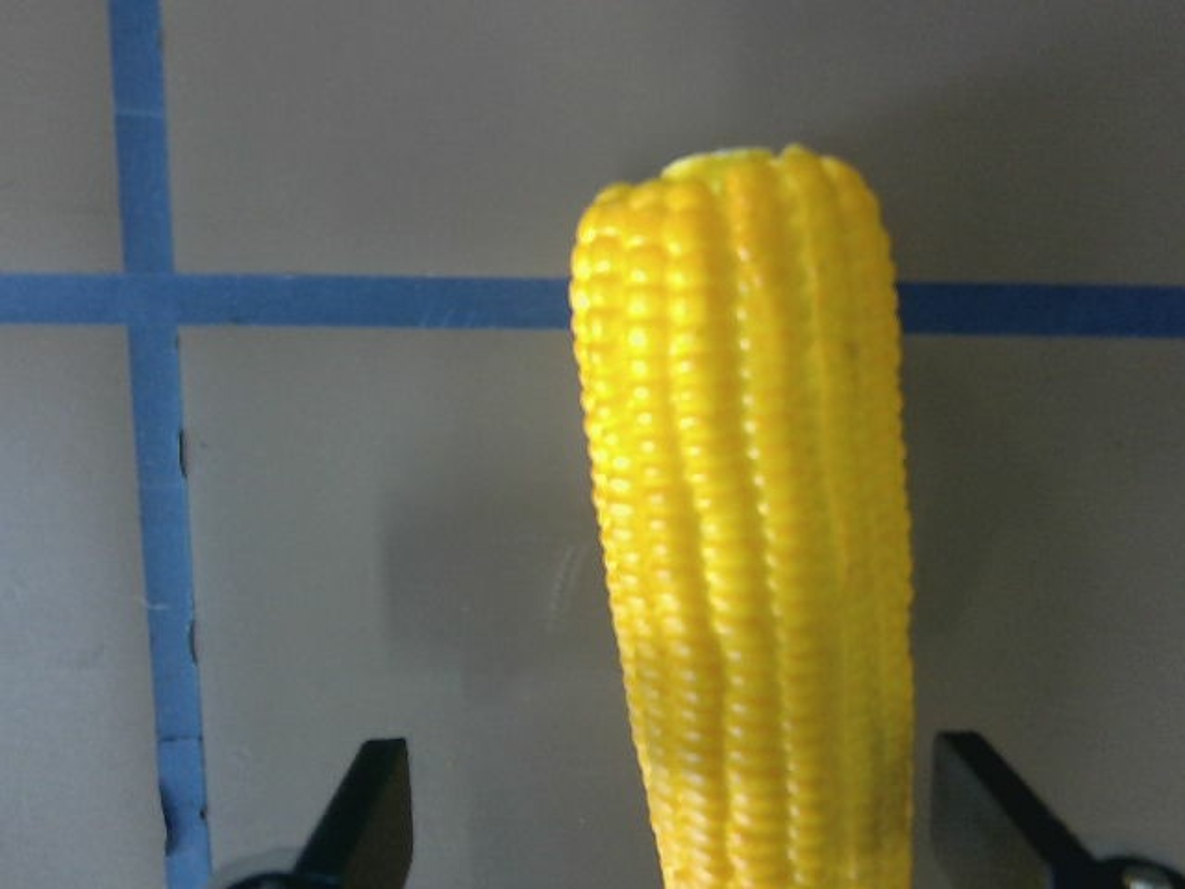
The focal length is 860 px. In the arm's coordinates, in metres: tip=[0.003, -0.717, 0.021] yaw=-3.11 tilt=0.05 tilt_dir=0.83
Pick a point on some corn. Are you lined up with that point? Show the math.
Corn: pixel (734, 300)
Where the gripper would land: (663, 755)
Gap right in the picture ≈ 0.009 m
Gap up in the picture ≈ 0.083 m
Picture right, in the arm's axes = (cos(yaw), sin(yaw)) = (cos(-3.11), sin(-3.11)) = (-1.000, -0.032)
Picture up, in the arm's axes = (-sin(yaw), cos(yaw)) = (0.032, -1.000)
Move = gap right × picture right + gap up × picture up = 0.009 × (-1.000, -0.032) + 0.083 × (0.032, -1.000) = (-0.006, -0.083) m
Target = tip + move = (0.003, -0.717) + (-0.006, -0.083) = (-0.003, -0.800) m
Distance to move = √((-0.006)² + (-0.083)²) = 0.083 m
Lined up (within 0.02 m)? 0.083 ≥ 0.02, so no
